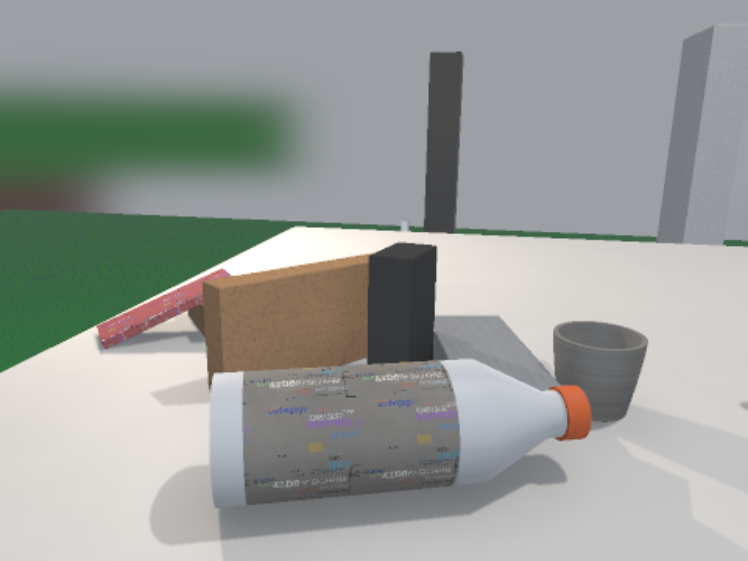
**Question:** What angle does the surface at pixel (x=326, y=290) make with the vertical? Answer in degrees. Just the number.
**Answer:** 0

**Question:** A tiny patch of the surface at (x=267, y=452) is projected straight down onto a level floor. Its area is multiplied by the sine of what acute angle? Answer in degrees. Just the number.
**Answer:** 15

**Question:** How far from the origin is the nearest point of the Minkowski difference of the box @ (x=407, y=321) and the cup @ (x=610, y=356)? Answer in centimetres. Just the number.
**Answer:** 9

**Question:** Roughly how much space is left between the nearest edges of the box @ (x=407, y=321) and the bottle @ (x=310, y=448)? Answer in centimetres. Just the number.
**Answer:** 7

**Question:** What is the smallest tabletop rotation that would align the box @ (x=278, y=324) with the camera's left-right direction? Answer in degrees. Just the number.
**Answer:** 41

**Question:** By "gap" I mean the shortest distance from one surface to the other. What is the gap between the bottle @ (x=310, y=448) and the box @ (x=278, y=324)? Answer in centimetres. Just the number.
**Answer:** 8

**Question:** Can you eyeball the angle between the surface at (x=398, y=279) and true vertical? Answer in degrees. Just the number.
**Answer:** 0

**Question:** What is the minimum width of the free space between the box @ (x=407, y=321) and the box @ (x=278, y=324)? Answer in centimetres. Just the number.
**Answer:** 2

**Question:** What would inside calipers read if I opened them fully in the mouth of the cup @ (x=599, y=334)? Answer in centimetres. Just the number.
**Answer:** 5

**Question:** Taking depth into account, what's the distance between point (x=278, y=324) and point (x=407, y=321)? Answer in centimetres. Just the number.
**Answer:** 10

